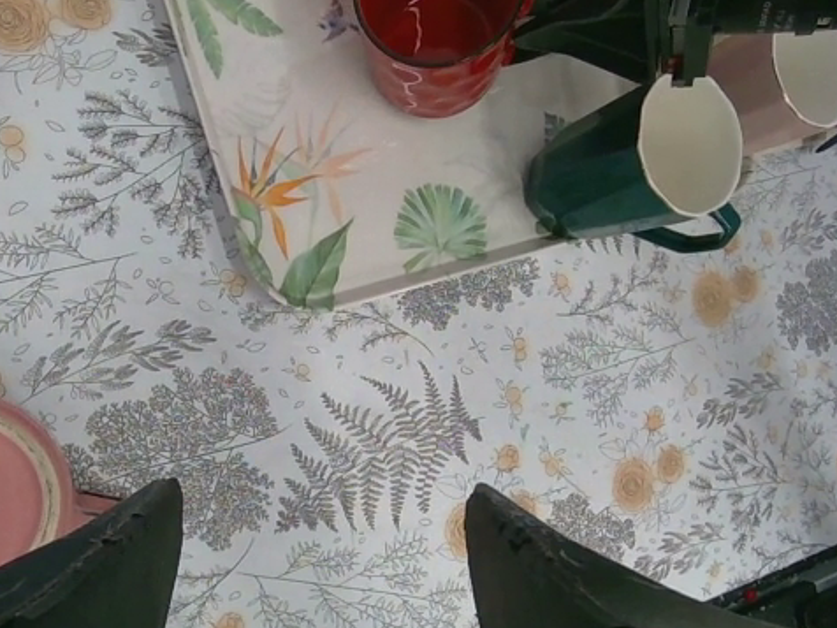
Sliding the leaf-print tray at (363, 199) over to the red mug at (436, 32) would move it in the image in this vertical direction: up.
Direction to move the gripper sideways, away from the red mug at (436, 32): left.
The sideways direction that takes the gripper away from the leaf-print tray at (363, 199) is left.
